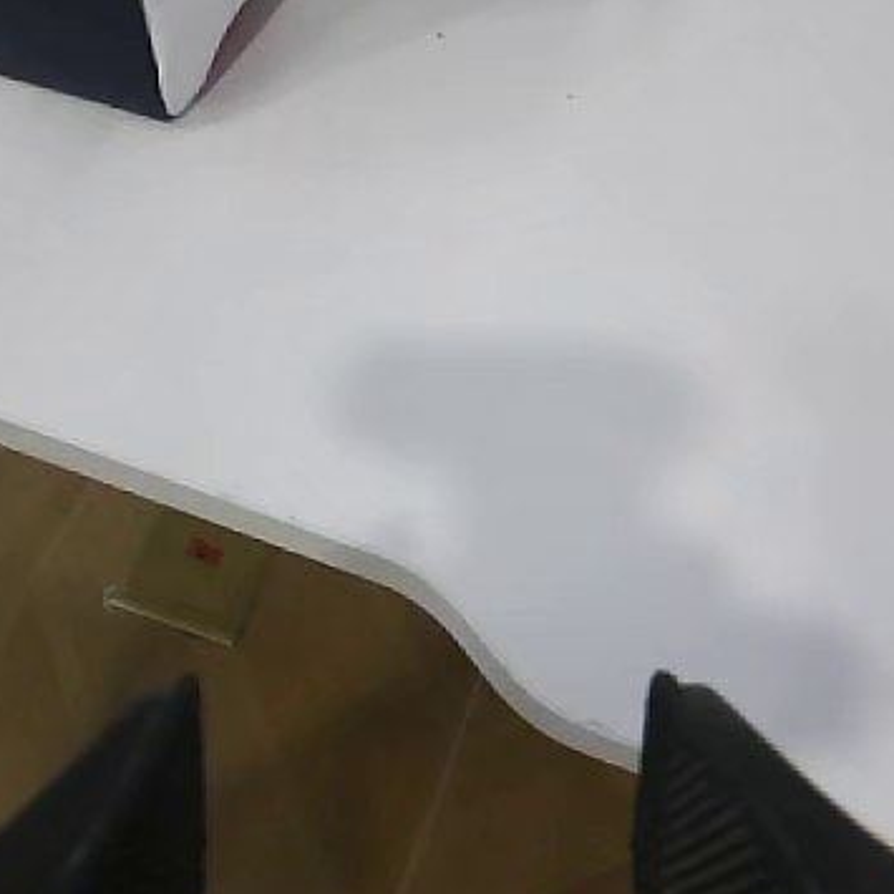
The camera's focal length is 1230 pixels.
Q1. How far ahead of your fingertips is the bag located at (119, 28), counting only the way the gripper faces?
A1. 11.2 inches.

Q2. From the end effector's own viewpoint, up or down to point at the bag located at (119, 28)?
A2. Up.

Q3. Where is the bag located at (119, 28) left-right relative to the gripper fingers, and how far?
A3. Left: 3.2 inches.

